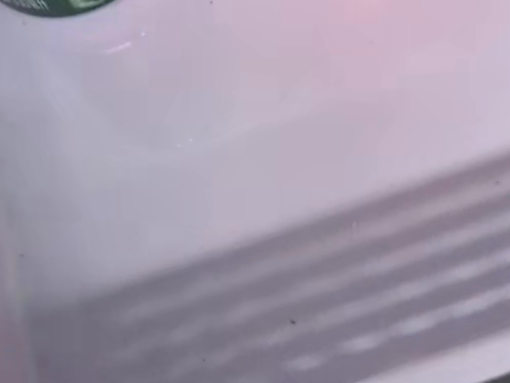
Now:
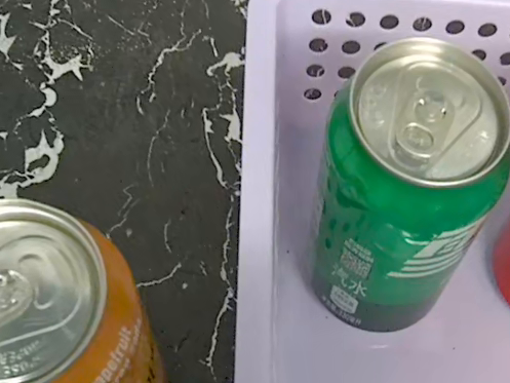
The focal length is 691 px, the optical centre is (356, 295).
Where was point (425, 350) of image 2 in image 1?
[171, 16]
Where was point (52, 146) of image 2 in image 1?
out of view
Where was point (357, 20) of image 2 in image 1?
out of view
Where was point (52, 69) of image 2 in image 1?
out of view
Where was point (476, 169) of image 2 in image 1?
out of view
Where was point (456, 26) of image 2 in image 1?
out of view
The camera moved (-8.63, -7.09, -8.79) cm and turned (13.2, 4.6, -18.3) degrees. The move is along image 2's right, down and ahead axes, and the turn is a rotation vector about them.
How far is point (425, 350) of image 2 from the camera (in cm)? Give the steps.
Same point in image 1: (171, 16)
Lens distortion: small, but non-square pixels can throw off triangulation
Depth ≈ 31.3 cm
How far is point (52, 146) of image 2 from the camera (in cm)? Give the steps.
Same point in image 1: out of view, so can't triangulate
Depth ≈ 33.0 cm
